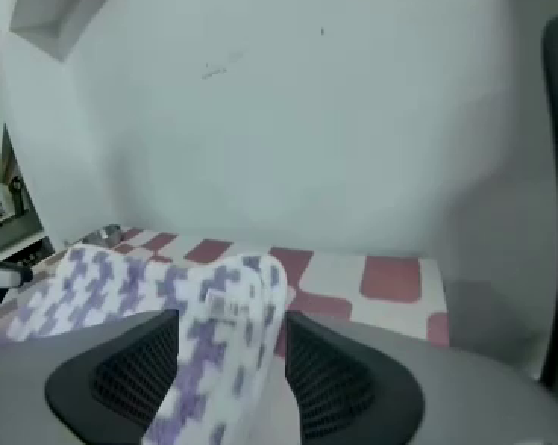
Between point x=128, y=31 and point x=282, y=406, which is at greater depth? point x=128, y=31
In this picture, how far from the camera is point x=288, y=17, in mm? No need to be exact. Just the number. 239
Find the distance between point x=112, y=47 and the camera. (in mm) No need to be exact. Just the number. 339
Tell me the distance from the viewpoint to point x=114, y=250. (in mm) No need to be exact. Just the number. 425
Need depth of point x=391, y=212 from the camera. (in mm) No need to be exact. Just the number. 321
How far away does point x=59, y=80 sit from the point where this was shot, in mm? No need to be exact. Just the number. 428
